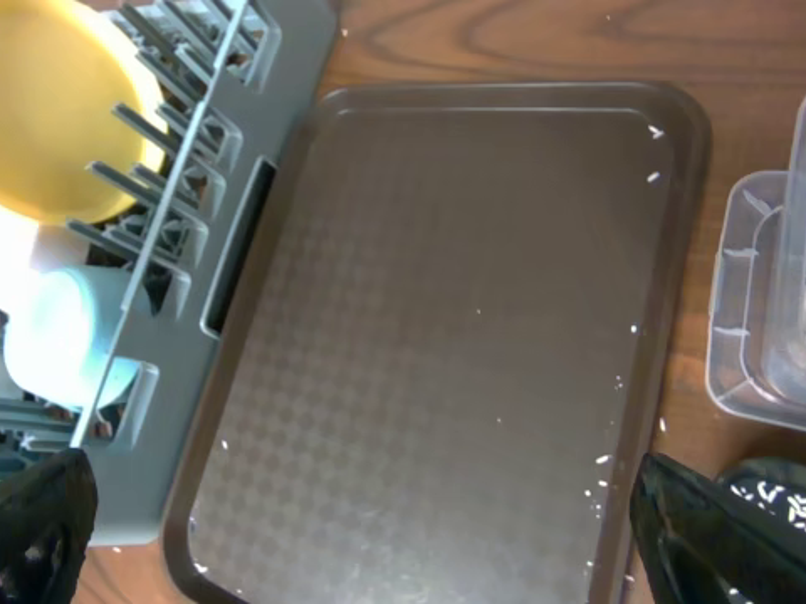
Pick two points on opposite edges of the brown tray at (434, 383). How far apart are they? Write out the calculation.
Real span ≈ 29.8 cm
Edge pixels: (234, 305), (659, 387)
Span in pixels = √((659 - 234)² + (387 - 305)²) = 433 px
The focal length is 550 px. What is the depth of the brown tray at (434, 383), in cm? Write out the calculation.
Depth = focal length × real span / span in pixels = 550 × 29.8 / 433 = 37.9 cm
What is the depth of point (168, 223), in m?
0.38
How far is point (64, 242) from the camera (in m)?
0.46
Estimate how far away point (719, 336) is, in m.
0.29
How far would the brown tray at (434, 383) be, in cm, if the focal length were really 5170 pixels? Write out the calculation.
Depth = focal length × real span / span in pixels = 5170 × 29.8 / 433 = 355.8 cm
